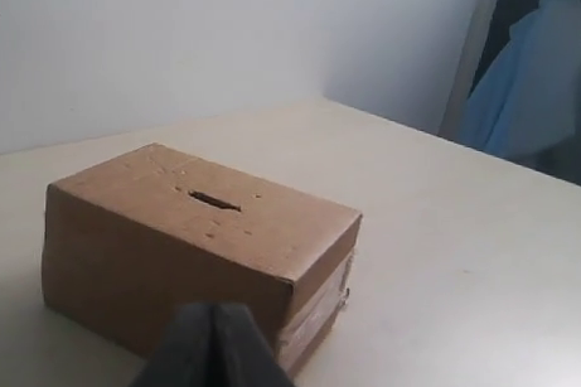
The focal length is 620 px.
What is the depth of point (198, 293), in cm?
39.8
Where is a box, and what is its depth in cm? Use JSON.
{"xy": [155, 230], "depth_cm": 40.2}
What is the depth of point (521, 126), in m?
1.88
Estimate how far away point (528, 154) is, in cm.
188.9
